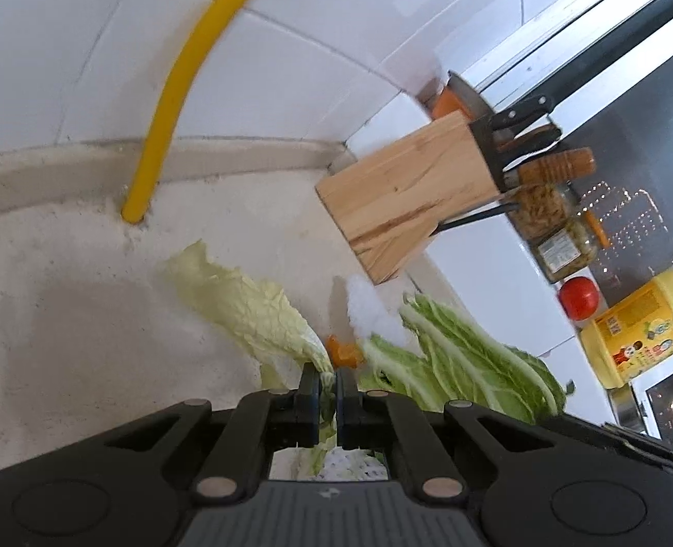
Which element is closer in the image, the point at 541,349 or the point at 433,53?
the point at 433,53

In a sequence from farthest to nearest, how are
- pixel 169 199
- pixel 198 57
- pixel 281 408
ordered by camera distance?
pixel 169 199, pixel 198 57, pixel 281 408

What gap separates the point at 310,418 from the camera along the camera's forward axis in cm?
9.8

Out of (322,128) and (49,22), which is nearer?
(49,22)

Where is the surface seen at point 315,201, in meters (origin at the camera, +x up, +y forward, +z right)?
(0.094, 0.498, -0.028)

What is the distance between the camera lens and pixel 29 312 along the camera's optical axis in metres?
0.175

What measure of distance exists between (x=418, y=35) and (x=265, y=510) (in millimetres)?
473

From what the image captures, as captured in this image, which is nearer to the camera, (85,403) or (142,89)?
(85,403)

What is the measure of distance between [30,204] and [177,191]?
14.2 cm

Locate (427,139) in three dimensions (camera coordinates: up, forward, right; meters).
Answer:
(0.157, 0.422, 0.107)

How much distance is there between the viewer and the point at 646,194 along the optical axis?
0.498 meters

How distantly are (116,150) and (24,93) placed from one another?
0.318ft

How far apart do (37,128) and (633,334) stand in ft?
2.344

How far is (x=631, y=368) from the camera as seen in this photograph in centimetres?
46.9

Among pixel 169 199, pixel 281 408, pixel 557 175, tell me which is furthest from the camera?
pixel 557 175

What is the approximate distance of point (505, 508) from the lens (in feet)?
0.168

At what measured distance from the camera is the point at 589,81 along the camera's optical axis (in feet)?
1.608

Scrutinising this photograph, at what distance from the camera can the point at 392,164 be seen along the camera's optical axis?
45.2 centimetres

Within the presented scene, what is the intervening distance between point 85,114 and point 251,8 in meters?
0.133

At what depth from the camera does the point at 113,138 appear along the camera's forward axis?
0.239 m

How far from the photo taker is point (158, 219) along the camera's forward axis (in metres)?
0.293

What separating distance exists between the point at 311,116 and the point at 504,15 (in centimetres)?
34.3

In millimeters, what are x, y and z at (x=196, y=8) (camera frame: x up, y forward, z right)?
(165, 185, -85)
